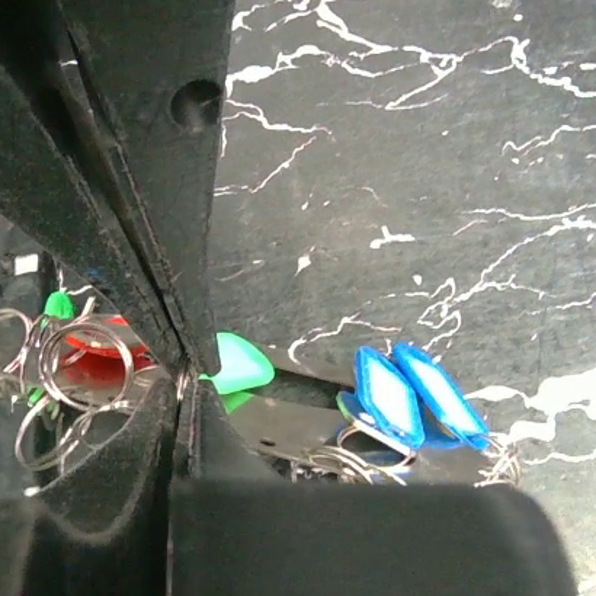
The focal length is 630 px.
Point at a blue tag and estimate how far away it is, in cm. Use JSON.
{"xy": [425, 375], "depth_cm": 19.2}
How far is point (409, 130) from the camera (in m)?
0.260
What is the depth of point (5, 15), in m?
0.072
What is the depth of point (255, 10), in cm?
29.6
